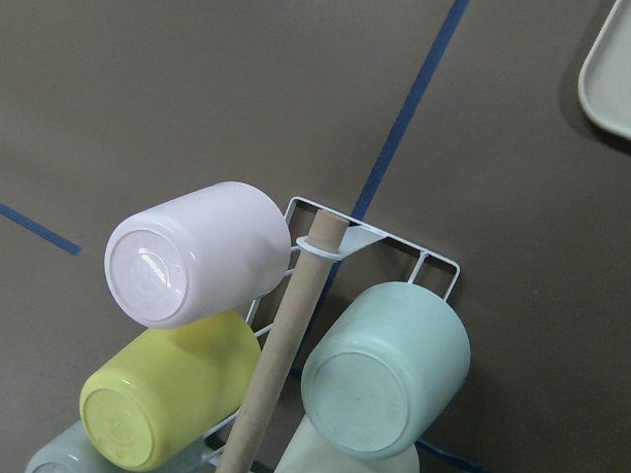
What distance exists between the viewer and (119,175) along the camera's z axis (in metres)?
0.402

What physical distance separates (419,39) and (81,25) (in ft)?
0.913

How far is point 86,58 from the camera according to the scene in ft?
1.321

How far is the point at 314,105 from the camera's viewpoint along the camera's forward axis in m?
0.361

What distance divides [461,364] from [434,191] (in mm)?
140

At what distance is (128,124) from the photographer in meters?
0.397

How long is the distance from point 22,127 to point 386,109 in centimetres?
31.7

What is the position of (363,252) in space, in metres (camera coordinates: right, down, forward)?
(0.036, 0.012, 0.358)

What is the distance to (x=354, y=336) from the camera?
20.8cm

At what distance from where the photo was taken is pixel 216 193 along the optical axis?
25.8cm

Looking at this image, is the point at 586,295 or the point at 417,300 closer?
the point at 417,300

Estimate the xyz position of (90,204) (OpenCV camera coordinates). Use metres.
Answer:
(-0.193, -0.027, 0.411)

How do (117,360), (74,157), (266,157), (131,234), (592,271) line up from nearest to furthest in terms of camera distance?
(131,234) < (117,360) < (592,271) < (266,157) < (74,157)

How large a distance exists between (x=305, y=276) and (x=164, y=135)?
0.837 feet

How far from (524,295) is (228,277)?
21.5 cm

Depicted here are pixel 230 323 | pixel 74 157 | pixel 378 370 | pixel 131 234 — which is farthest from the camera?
pixel 74 157

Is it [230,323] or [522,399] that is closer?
[230,323]

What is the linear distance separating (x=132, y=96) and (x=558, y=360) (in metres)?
0.382

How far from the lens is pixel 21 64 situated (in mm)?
417

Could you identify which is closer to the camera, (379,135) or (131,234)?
(131,234)

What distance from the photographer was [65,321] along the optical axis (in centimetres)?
42.4

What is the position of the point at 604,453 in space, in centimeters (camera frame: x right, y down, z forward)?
(20.0, 15.0, 32.8)

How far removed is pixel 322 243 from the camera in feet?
0.609
